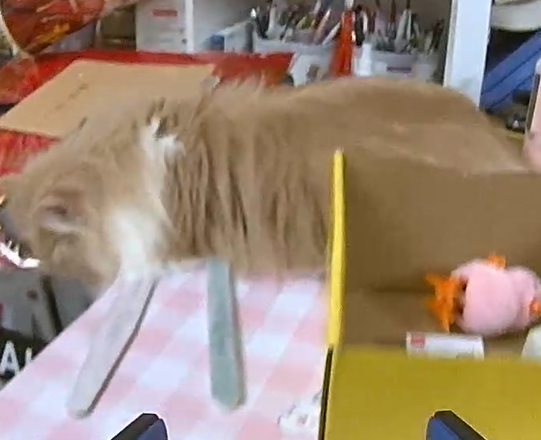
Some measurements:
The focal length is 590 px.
Next: depth of point (27, 26) minus depth of point (398, 171). A rough figure will do. -> 42cm
Next: depth of point (323, 143) minus depth of point (61, 403). A rough figure will do. -> 16cm
Next: depth of point (253, 335) minus depth of point (95, 414). A rough figure will do. -> 7cm
Let me know the depth of point (194, 286). A rough figure will do. -> 47cm
What's the straight distance from point (95, 414) over to point (323, 143)? A rough figure will do. -> 29cm
I want to know how far point (27, 26) is from point (61, 403). A rough figure will do. -> 69cm
